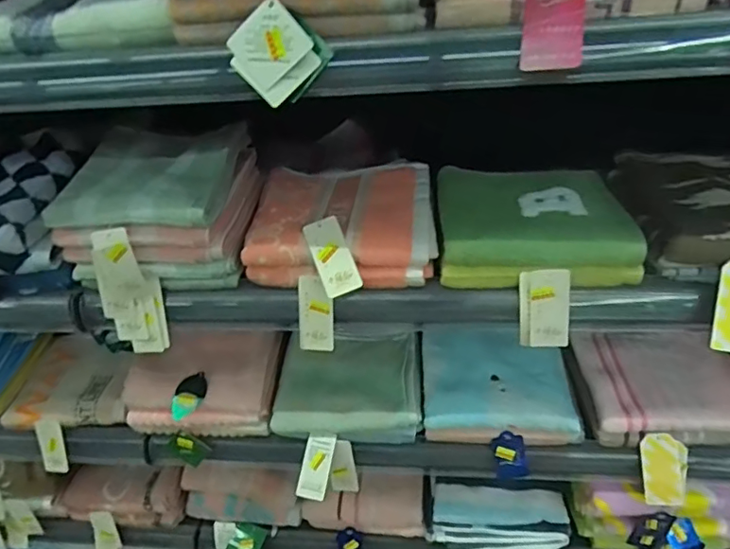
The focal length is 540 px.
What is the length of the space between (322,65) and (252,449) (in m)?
0.516

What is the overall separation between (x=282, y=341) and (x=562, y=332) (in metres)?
0.397

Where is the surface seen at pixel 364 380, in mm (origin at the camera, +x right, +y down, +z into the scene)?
(-1, 142, 726)

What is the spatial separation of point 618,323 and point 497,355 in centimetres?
20.9

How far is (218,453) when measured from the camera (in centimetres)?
72.9

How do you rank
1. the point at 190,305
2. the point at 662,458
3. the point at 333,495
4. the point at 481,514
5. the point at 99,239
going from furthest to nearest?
the point at 333,495
the point at 481,514
the point at 662,458
the point at 190,305
the point at 99,239

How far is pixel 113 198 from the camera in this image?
52.0 centimetres

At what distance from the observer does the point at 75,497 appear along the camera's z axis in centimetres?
89.5

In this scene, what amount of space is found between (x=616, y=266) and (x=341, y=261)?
254 millimetres

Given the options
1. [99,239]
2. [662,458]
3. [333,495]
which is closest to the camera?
[99,239]

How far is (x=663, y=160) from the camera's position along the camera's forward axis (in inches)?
22.36

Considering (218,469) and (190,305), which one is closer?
(190,305)

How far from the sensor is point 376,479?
0.831m

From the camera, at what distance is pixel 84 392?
0.757 m

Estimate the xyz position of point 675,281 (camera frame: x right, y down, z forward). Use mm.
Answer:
(294, 7, 514)

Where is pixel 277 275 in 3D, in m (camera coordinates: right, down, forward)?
(-0.089, 0.001, 0.551)

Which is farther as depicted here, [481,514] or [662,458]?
[481,514]

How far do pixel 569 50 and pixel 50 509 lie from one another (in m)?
0.985

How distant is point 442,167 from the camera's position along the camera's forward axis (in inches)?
24.50

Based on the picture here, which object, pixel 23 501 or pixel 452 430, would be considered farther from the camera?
pixel 23 501

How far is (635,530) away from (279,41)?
73.5 cm

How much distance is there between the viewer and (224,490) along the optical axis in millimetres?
845

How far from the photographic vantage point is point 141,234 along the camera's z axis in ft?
1.705
